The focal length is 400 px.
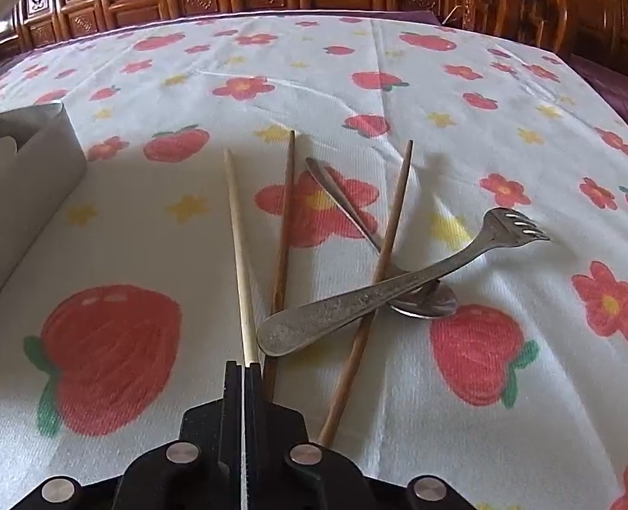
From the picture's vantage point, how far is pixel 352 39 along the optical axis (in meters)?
0.45

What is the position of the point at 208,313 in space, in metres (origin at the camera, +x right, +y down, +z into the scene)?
(-0.046, 0.026, 0.168)

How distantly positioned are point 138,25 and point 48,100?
3.206ft

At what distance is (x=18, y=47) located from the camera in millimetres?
1156

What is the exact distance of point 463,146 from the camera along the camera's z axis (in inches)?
10.59

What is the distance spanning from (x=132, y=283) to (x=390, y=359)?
0.417 ft

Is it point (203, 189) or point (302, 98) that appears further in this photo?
point (302, 98)

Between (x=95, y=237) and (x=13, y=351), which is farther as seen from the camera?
(x=95, y=237)

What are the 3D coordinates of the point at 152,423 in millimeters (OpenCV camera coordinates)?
(-60, 65, 132)

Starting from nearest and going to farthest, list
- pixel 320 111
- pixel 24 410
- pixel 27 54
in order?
pixel 24 410 → pixel 320 111 → pixel 27 54

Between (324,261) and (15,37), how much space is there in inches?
71.58

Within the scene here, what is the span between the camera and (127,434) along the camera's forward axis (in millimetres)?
128

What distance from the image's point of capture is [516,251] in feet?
0.65

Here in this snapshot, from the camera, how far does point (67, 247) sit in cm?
19.7

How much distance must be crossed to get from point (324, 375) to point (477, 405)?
64 millimetres

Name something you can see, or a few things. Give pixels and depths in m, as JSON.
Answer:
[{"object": "metal fork", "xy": [404, 282], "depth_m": 0.171}, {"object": "strawberry tablecloth", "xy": [372, 58], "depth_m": 0.397}, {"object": "pale chopstick", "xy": [237, 237], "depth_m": 0.199}]

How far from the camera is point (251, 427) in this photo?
0.277 feet

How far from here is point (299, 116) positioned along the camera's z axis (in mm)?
294
